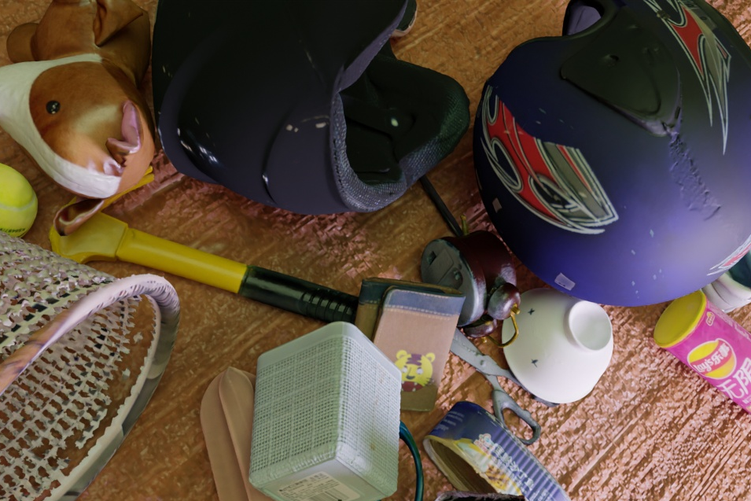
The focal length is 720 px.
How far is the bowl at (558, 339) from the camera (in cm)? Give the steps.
Opposite edges: (575, 298), (541, 400)
True span ≈ 10.2 cm
Span in the image = √((575 − 541)² + (400 − 298)²) = 108 px
Depth = focal length × true span ÷ span in the image = 720 × 10.2 ÷ 108 = 68.0 cm
